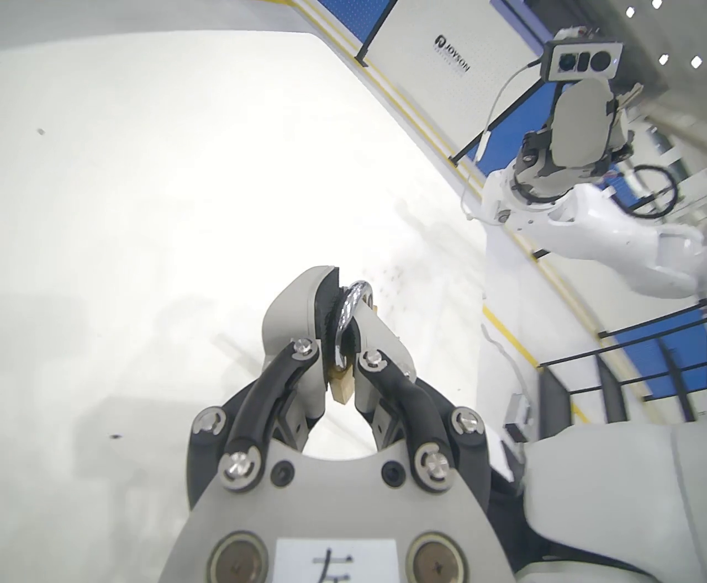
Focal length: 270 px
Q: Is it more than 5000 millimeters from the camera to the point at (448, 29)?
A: No.
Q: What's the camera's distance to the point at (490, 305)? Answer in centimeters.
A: 196.7
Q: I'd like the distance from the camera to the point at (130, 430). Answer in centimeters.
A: 14.4
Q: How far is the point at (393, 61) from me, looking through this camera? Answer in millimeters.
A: 2388
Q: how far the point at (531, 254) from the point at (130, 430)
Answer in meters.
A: 3.843
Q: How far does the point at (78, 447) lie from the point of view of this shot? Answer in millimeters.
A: 129
